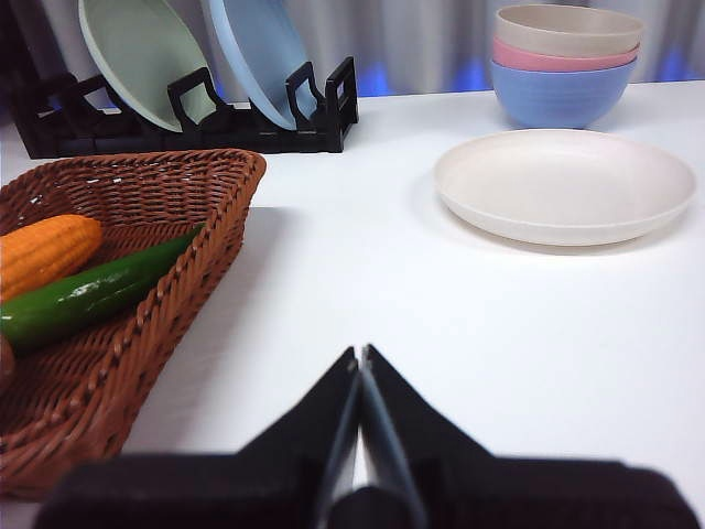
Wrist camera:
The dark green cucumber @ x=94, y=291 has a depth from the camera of 294 millimetres.
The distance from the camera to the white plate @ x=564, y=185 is 441 millimetres.
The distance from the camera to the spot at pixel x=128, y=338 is 224 millimetres.
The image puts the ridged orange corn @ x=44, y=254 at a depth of 316 millimetres.
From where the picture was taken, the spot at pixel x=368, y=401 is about 112 millimetres away.
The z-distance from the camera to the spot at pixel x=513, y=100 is 536 millimetres.
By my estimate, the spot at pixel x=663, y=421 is 234 millimetres from the camera.
